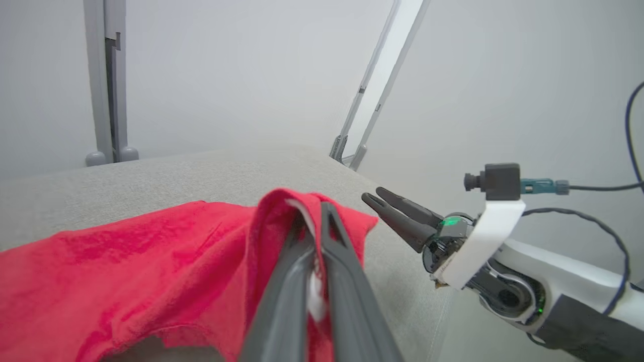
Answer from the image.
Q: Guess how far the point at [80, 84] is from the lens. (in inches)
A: 18.8 inches
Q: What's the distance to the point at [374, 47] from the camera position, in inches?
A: 45.9 inches
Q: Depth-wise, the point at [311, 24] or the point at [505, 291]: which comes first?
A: the point at [505, 291]
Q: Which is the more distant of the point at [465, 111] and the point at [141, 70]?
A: the point at [465, 111]
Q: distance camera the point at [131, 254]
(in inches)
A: 9.3 inches
